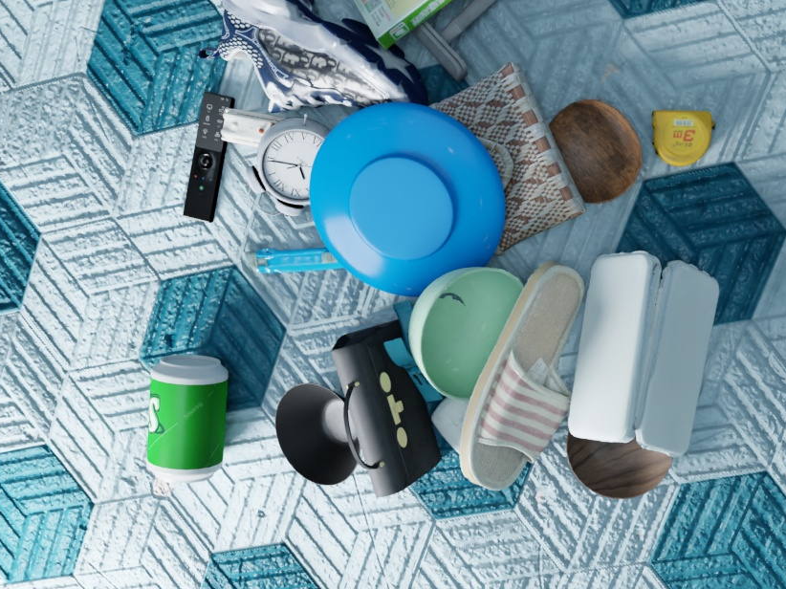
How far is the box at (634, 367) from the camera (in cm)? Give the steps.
Edge pixels: (649, 254), (613, 443)
Physical size across the view ≈ 21.2 cm
Size in the image = √((649 - 613)² + (443 - 254)²) = 192 px
Focal length ≈ 880 px
Depth = focal length · physical size / size in the image = 880 · 21.2 / 192 = 97.2 cm
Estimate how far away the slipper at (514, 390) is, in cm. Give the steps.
Edge pixels: (576, 271), (477, 485)
Physical size across the view ≈ 25.9 cm
Size in the image = √((576 - 477)² + (485 - 271)²) = 236 px
Depth = focal length · physical size / size in the image = 880 · 25.9 / 236 = 96.6 cm
